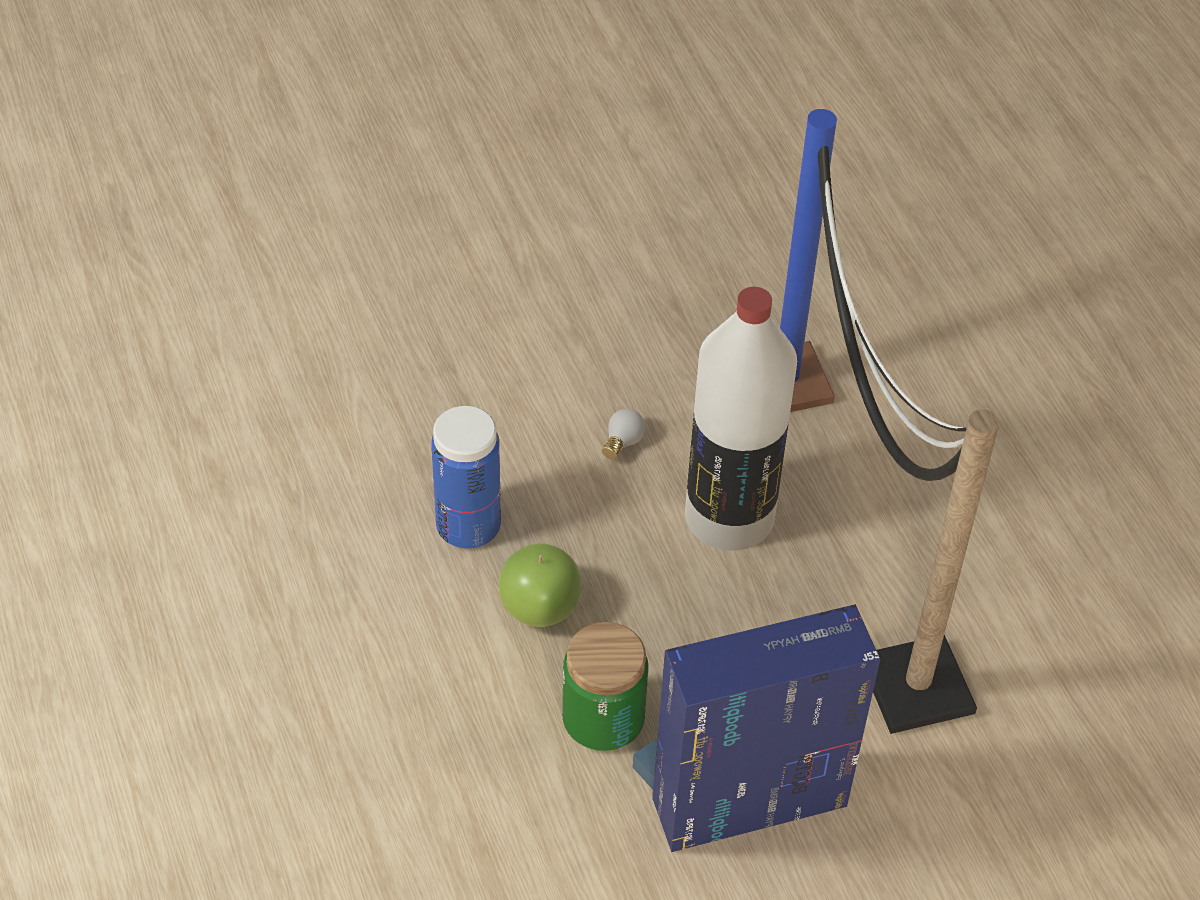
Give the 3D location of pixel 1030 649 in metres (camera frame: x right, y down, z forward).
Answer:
(0.403, 0.187, 2.071)

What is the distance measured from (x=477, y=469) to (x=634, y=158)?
57.6cm

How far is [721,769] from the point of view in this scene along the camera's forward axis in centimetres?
183.9

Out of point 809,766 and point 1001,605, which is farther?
point 1001,605

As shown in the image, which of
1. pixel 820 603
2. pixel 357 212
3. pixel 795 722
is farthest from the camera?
pixel 357 212

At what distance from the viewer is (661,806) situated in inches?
75.93

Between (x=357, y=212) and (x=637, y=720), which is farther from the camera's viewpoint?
(x=357, y=212)

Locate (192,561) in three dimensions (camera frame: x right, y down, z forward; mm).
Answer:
(-389, 106, 2111)

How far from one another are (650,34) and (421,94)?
0.285 meters

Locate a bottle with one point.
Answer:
[740,426]

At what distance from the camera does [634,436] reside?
2188 millimetres

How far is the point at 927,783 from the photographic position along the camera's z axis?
6.493 feet

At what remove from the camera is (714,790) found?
1864mm

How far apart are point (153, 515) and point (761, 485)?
1.934 feet

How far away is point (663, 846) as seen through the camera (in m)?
1.934

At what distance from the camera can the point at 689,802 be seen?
1867 millimetres

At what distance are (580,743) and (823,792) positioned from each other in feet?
0.733

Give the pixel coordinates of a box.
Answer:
(762,726)

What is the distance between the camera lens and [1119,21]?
2630 mm
